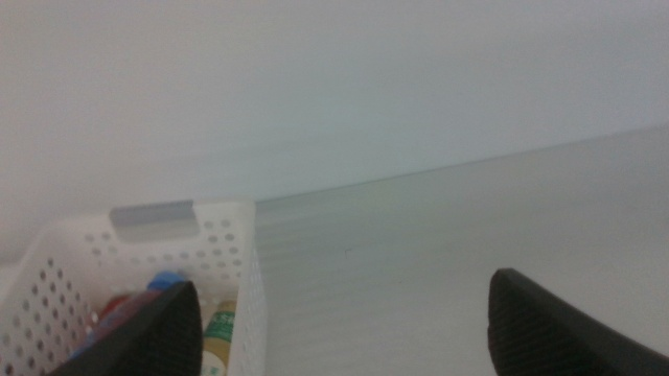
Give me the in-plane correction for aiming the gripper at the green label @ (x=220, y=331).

0.102 metres to the left / 0.191 metres down

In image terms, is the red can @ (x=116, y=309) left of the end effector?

yep

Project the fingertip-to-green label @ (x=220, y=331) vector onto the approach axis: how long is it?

0.238 metres

